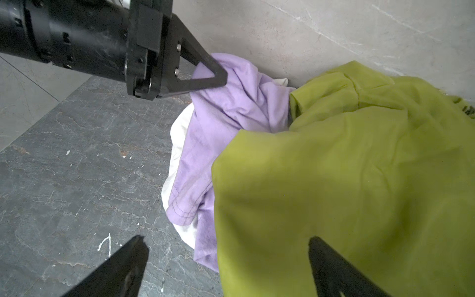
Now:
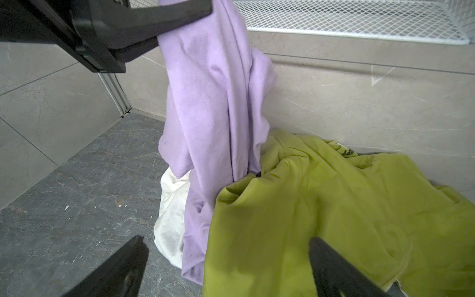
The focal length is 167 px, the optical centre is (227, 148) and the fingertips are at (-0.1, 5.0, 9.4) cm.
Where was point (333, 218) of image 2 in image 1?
[438, 216]
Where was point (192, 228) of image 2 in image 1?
[209, 203]
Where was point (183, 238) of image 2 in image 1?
[198, 211]
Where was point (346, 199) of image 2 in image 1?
[470, 193]
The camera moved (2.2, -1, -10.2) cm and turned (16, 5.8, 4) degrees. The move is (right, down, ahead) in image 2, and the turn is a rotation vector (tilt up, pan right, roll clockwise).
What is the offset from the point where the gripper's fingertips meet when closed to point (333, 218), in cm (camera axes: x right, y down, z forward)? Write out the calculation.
Match in image 1: (438, 216)
Lens distortion: small
Without the rotation = (438, 216) rotated by (-16, -5.8, -4) degrees = (430, 250)
Shift in x = 430 - 333 = 97 px
Pixels from centre = 430 - 227 = 203 px
Depth = (focal length * move right - pixels from centre * move ahead) / shift = (167 * 2.2 - 203 * (-10.2)) / 97 = (367.4 - (-2070.6)) / 97 = 2438 / 97 = 25.1 cm
Right of the camera: about 16.1 cm
Down from the camera: about 9.9 cm
Offset = (right, down, depth) - fingertips = (16.1, 9.9, 25.1) - (-0.1, 5.0, 9.4) = (16.2, 4.9, 15.7) cm
Is that point where the fingertips would close? no
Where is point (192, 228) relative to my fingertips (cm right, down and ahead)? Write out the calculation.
Match in image 1: (209, 203)
Lens distortion: small
Without the rotation = (209, 203) rotated by (-16, -5.8, -4) degrees = (194, 265)
Shift in y = 265 - 228 = 37 px
Pixels from centre = 265 - 148 = 117 px
Depth = (focal length * move down - pixels from centre * move ahead) / shift = (167 * (-1) - 117 * (-10.2)) / 37 = (-167 - (-1193.4)) / 37 = 1026.4 / 37 = 27.7 cm
Right of the camera: about -5.8 cm
Down from the camera: about 12.5 cm
Offset = (right, down, depth) - fingertips = (-5.8, 12.5, 27.7) - (-0.1, 5.0, 9.4) = (-5.7, 7.5, 18.3) cm
Is that point where the fingertips would close? no
